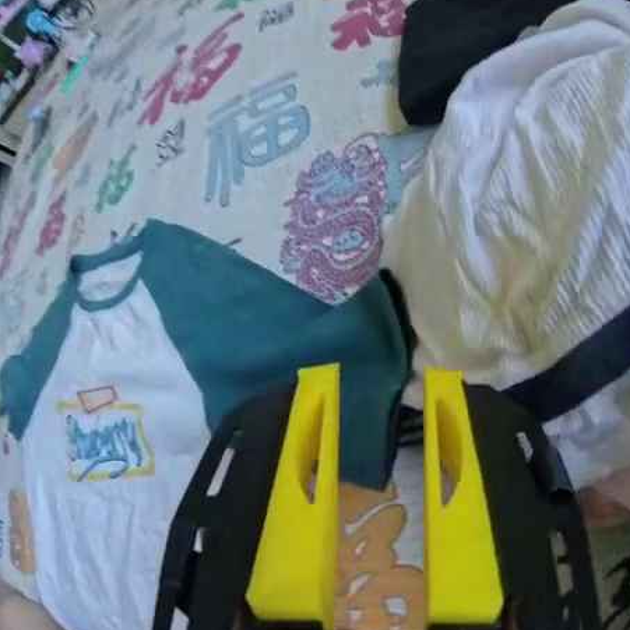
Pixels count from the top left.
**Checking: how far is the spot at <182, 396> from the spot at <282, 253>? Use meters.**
0.156 meters

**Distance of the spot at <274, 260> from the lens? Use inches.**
12.8 inches

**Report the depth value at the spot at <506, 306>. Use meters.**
0.127 meters

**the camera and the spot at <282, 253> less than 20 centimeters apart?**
No

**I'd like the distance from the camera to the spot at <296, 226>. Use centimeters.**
32.4 centimeters

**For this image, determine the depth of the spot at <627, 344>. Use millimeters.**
86 millimeters

